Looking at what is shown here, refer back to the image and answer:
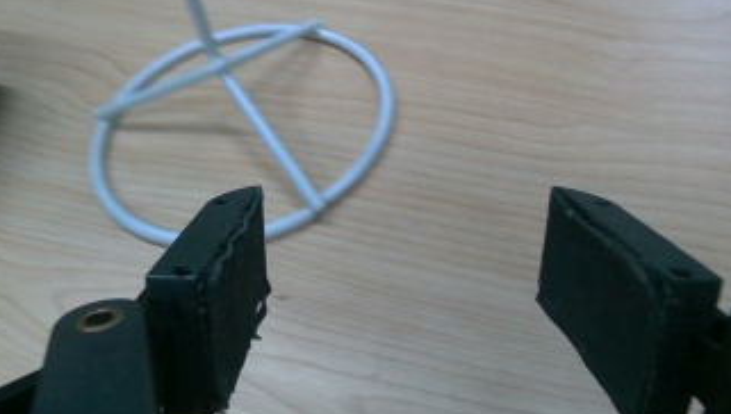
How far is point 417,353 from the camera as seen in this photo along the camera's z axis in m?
0.153

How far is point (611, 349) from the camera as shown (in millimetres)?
79

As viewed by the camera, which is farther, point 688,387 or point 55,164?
point 55,164

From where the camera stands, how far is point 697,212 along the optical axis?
17.1cm

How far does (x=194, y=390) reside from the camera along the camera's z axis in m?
0.072

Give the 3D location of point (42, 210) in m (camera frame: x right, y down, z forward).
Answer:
(-0.135, 0.001, 0.204)

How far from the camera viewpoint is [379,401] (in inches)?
5.76

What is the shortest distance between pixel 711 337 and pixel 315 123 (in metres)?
0.173

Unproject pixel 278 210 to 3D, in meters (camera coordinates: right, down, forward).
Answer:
(-0.033, 0.001, 0.191)

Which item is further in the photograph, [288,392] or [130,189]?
[130,189]

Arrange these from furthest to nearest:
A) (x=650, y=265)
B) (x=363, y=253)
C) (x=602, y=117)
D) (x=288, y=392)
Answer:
(x=602, y=117), (x=363, y=253), (x=288, y=392), (x=650, y=265)

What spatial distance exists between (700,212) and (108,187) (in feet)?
0.740

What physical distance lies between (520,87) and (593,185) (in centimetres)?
5.8

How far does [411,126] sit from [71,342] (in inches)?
6.53

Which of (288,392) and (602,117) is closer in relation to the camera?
(288,392)

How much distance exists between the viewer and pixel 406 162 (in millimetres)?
198

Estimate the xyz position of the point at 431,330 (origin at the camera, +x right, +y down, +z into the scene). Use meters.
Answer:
(0.021, 0.039, 0.157)

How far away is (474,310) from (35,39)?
0.291m

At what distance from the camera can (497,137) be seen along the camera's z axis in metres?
0.201

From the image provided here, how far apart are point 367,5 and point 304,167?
11.6cm

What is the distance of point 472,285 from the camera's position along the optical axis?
0.539ft

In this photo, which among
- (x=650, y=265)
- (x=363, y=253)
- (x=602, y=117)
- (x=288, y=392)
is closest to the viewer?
(x=650, y=265)

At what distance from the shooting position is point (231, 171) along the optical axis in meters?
0.205
